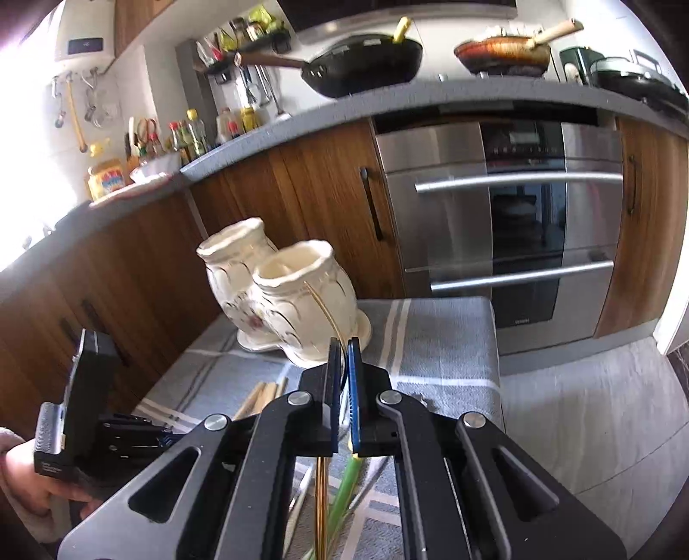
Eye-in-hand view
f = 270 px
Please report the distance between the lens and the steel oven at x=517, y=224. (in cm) 45.3 cm
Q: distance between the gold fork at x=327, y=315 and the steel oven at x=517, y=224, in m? 0.461 m
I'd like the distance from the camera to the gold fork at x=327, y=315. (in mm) 232 mm
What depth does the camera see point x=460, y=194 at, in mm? 452 mm
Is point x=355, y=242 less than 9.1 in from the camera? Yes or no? No
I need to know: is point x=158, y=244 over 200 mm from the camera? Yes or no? Yes
